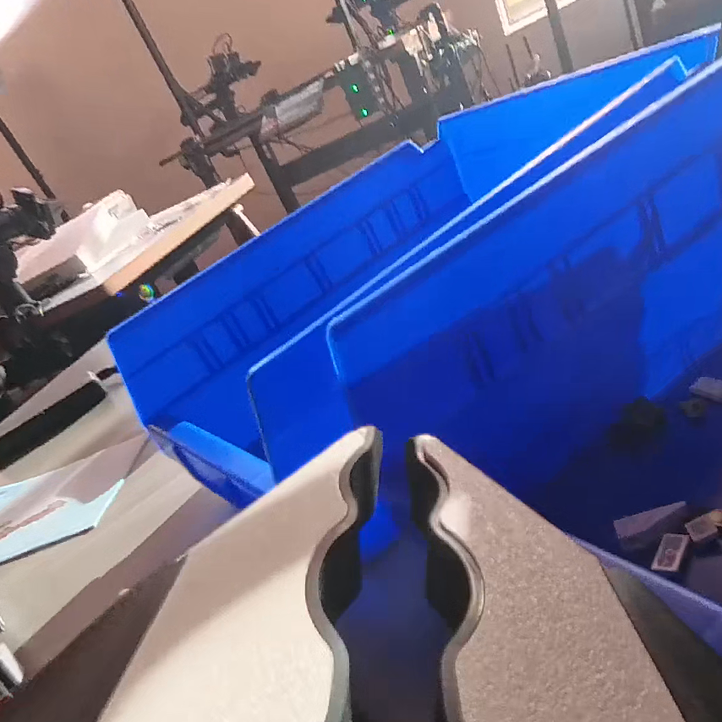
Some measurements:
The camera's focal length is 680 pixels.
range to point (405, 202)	502 millimetres
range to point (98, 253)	1801 millimetres
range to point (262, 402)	235 millimetres
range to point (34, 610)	381 millimetres
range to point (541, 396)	261 millimetres
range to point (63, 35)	4499 millimetres
